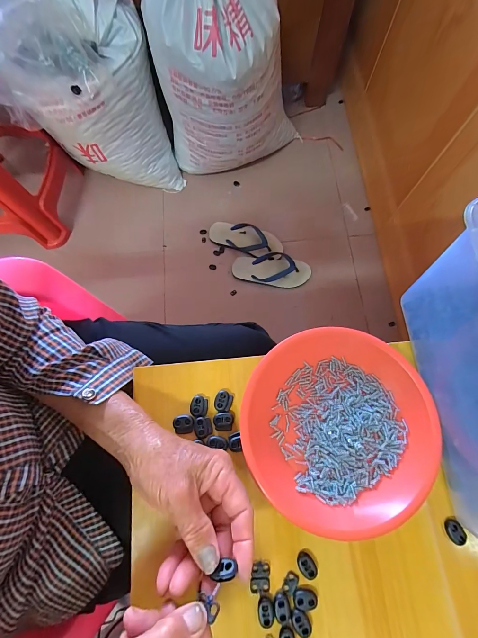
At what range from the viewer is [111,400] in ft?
0.966

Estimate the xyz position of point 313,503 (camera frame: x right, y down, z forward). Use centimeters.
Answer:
(7.3, 18.1, 28.2)

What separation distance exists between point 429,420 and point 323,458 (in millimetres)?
115

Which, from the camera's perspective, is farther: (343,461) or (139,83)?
(139,83)

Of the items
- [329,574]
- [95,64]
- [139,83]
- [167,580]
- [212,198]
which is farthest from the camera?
[212,198]

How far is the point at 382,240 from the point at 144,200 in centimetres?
77.7

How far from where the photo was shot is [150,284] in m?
0.901

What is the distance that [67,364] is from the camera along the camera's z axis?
0.311 metres

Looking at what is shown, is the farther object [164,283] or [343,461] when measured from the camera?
[164,283]

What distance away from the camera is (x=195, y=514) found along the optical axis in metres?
0.234

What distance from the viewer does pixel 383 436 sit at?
11.87 inches

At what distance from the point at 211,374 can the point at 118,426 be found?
0.106 meters

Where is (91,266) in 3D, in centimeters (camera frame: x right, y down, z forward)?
(-54.9, -19.6, 110.1)

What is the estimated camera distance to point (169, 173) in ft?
3.037

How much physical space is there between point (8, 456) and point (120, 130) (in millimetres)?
810

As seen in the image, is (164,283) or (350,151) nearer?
(164,283)

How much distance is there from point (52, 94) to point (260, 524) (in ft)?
3.017

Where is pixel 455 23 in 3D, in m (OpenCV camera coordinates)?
(0.450, -0.612, 0.594)

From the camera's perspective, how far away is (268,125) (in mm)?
832

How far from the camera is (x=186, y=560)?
0.233 metres

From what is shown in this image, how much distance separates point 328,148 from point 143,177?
2.066ft

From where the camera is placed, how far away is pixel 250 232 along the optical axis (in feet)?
2.962

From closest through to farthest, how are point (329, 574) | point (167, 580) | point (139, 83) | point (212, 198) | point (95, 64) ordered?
point (167, 580) < point (329, 574) < point (95, 64) < point (139, 83) < point (212, 198)
